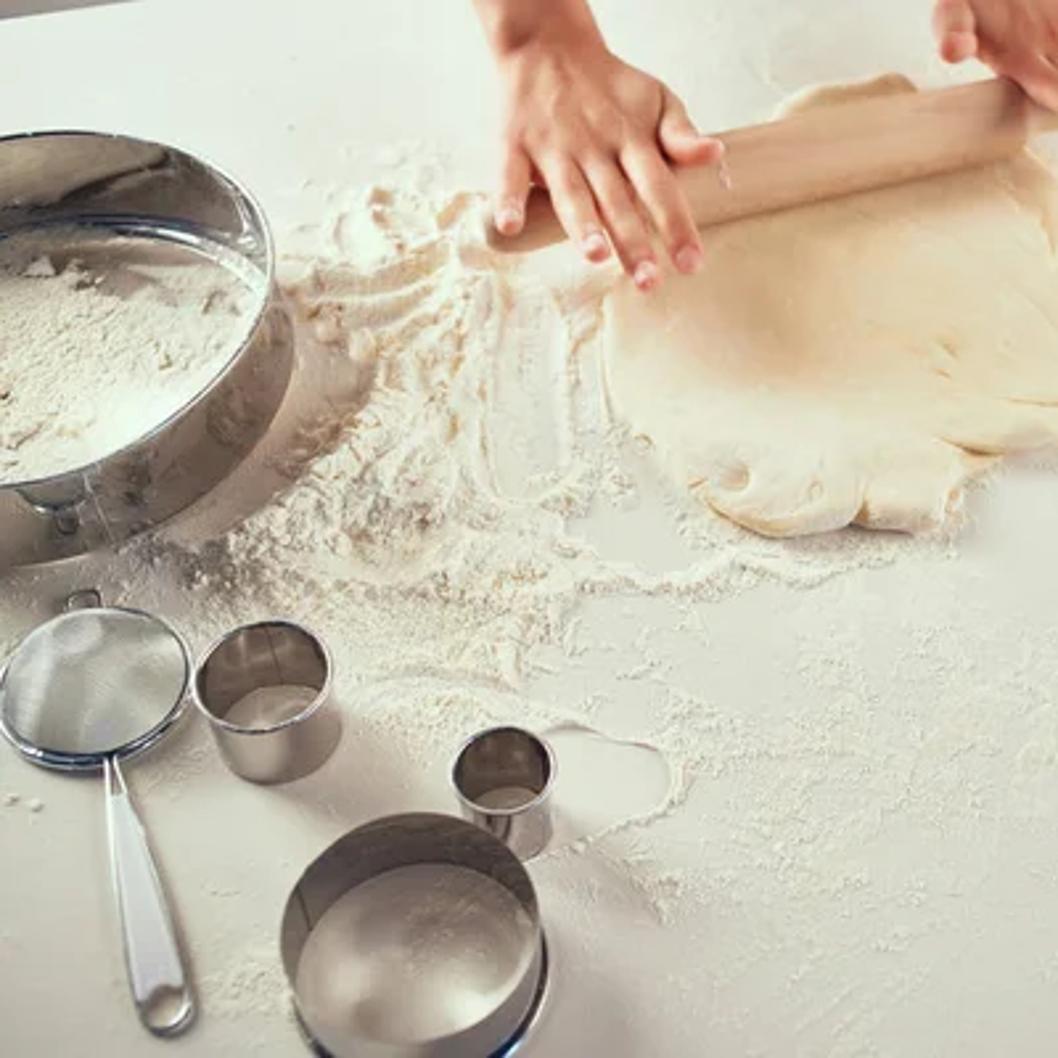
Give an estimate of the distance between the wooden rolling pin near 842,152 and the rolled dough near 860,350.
approx. 11.0 cm
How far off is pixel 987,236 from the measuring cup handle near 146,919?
approx. 55.5 cm
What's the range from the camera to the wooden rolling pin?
approx. 120.5 cm
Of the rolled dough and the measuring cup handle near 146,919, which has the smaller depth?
the measuring cup handle
